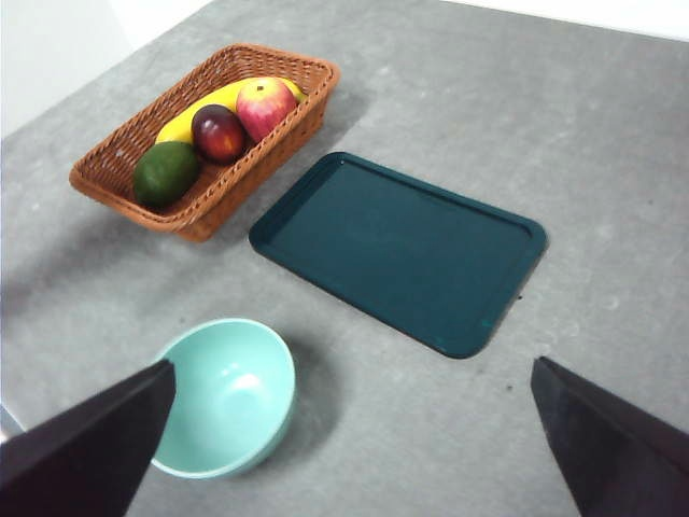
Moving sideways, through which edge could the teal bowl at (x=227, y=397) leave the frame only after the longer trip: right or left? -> right
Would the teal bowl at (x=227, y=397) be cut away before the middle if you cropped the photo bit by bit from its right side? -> no
